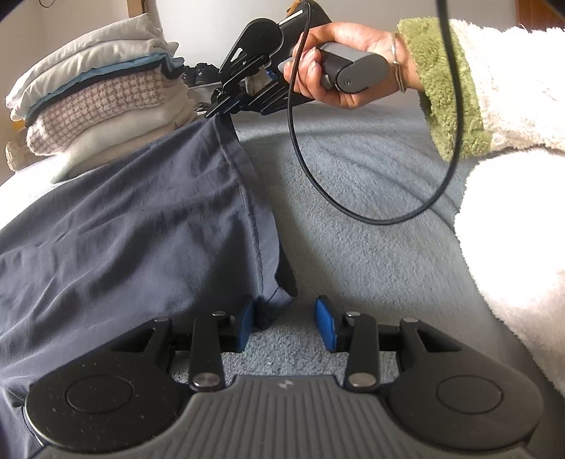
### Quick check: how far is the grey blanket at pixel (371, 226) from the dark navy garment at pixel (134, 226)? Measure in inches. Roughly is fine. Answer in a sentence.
Measured in 3D, the distance from the grey blanket at pixel (371, 226) to the dark navy garment at pixel (134, 226) is 8 in.

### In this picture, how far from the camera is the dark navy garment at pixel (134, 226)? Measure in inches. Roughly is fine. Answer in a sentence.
From where the picture was taken, the dark navy garment at pixel (134, 226) is about 7 in away.

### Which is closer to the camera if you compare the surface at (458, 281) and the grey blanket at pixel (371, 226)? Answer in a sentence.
Checking the surface at (458, 281) against the grey blanket at pixel (371, 226), the one with less depth is the surface at (458, 281).

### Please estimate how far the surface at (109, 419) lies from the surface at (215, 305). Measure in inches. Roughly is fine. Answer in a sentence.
Measured point to point, the surface at (109, 419) and the surface at (215, 305) are 5 in apart.

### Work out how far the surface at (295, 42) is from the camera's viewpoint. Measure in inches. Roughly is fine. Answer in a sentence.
The surface at (295, 42) has a depth from the camera of 8 in.

